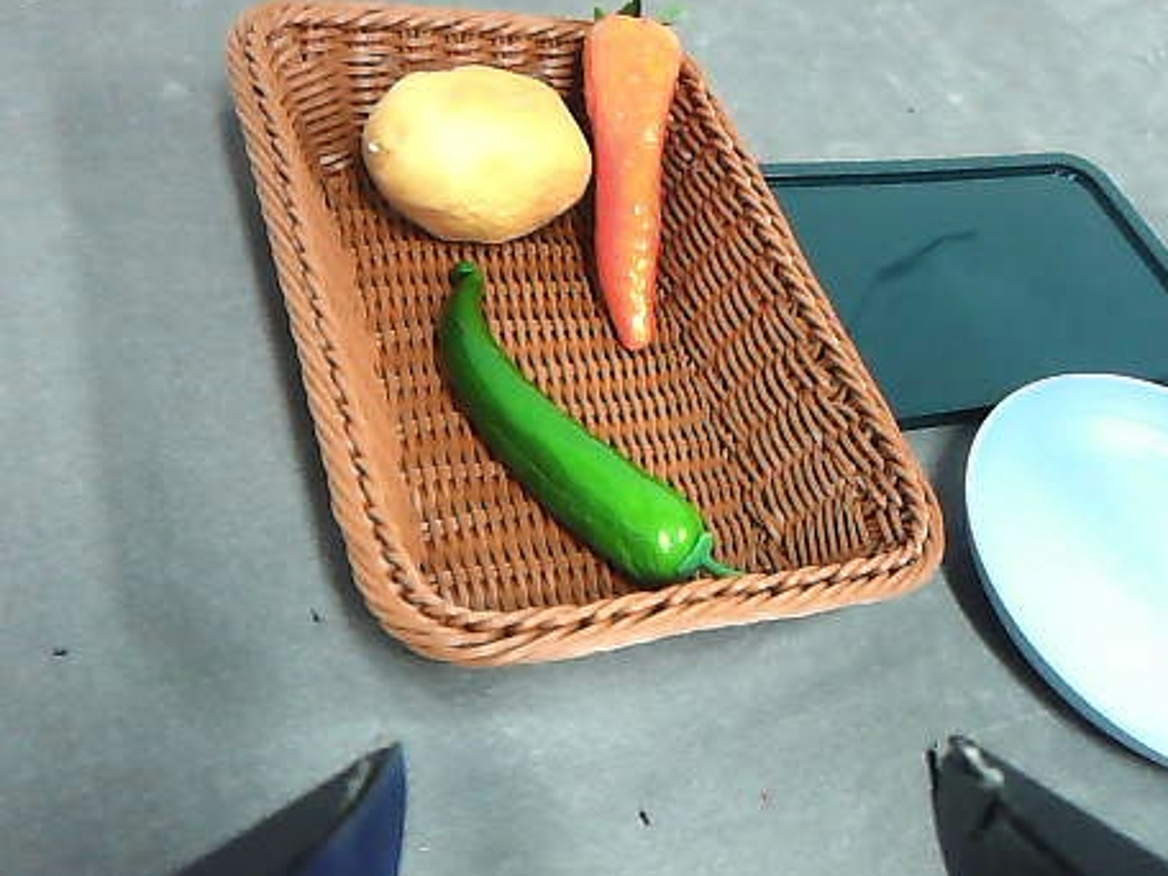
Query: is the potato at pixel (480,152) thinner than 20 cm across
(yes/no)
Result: yes
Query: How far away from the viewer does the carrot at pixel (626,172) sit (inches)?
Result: 18.0 in
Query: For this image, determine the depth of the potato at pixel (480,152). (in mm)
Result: 422 mm
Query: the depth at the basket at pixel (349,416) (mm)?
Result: 343 mm
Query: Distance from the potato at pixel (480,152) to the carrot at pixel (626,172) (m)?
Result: 0.063 m
